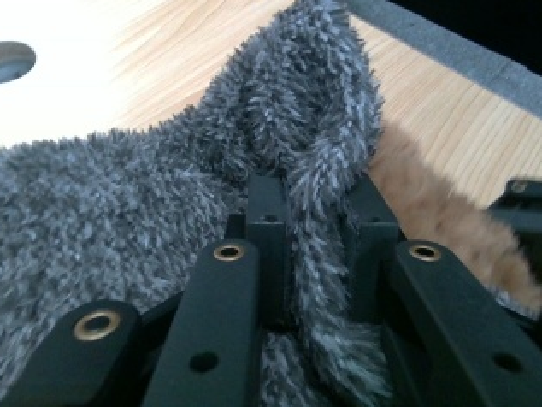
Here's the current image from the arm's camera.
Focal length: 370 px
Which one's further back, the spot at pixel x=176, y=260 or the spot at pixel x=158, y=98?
the spot at pixel x=158, y=98
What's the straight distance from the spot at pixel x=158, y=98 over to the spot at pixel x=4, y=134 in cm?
10.4 centimeters
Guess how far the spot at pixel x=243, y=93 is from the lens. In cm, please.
13.2 centimeters
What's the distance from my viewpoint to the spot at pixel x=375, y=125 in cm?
10.3 centimeters
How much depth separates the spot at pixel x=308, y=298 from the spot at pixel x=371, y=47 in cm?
23.5 centimeters
